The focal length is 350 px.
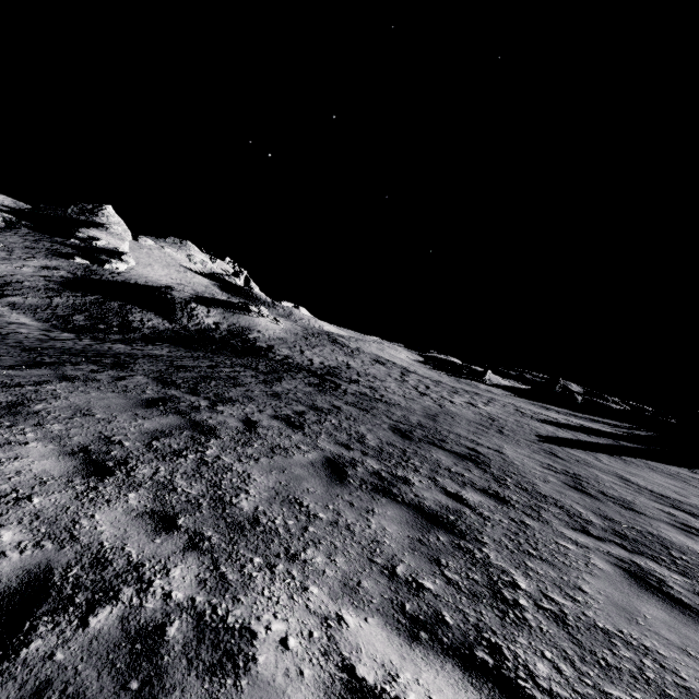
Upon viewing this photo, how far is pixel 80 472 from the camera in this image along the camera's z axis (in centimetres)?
371

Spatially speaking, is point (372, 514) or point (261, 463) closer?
point (372, 514)

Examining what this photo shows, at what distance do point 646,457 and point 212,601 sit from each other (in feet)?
72.1

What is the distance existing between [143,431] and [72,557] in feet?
10.3

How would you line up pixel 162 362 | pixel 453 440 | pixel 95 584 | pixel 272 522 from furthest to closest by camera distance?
1. pixel 162 362
2. pixel 453 440
3. pixel 272 522
4. pixel 95 584

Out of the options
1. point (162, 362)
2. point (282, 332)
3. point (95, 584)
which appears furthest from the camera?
point (282, 332)

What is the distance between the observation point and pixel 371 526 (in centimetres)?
392

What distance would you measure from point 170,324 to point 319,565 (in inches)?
1250

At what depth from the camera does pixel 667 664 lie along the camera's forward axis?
271 centimetres

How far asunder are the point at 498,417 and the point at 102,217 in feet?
283

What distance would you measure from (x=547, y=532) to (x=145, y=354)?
1535cm

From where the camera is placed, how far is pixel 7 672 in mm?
1594

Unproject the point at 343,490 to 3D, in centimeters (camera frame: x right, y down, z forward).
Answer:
(-8, 192, 475)

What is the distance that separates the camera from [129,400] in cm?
690

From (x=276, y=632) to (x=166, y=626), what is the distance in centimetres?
64

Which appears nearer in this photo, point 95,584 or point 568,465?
point 95,584

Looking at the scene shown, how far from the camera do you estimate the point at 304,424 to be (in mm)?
7934

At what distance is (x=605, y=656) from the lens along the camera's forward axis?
265cm

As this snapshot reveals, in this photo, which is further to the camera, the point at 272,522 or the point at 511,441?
the point at 511,441

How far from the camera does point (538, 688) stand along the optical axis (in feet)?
7.36

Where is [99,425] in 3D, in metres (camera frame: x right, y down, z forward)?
(-3.71, 1.13, 5.19)

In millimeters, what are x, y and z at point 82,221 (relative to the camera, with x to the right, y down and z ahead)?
(-52959, -25451, 69312)

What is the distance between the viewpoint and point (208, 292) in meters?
64.4
